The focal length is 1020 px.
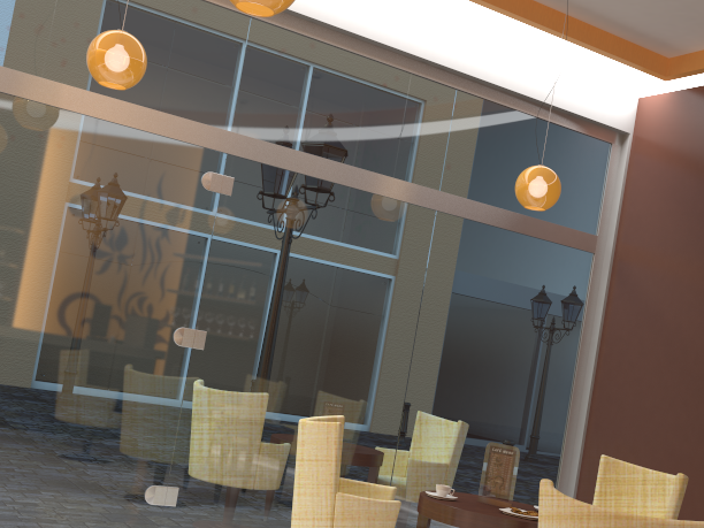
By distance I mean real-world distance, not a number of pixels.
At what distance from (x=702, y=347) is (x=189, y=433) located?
360cm

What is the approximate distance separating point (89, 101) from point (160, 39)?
61 cm

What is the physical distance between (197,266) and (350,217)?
3.78 feet

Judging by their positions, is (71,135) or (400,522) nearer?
(71,135)

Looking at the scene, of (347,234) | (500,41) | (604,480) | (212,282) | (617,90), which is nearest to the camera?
(604,480)

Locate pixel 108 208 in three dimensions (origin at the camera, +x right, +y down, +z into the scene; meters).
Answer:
(-1.46, -0.33, 6.22)

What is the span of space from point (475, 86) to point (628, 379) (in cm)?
248

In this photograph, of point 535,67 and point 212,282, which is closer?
point 212,282

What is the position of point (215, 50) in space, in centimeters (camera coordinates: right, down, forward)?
(-86, -135, 655)

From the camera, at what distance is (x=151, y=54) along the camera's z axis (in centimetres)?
635

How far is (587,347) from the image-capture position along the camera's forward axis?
8.05 meters

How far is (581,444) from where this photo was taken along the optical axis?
7.92m

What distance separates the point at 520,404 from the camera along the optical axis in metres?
7.74

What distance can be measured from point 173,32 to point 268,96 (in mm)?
722

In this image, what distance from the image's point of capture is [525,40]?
24.9 ft

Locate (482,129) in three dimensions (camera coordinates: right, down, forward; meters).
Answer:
(0.97, -0.99, 7.56)

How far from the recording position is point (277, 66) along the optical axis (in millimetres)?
6763

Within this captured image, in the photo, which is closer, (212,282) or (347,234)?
(212,282)

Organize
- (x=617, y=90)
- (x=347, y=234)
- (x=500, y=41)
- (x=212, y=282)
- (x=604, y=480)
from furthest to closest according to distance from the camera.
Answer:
(x=617, y=90) → (x=500, y=41) → (x=347, y=234) → (x=212, y=282) → (x=604, y=480)

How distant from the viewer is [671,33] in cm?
727

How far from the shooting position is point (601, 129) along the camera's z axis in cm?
811

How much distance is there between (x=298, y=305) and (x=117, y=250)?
1262 millimetres

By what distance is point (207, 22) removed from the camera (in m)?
6.53
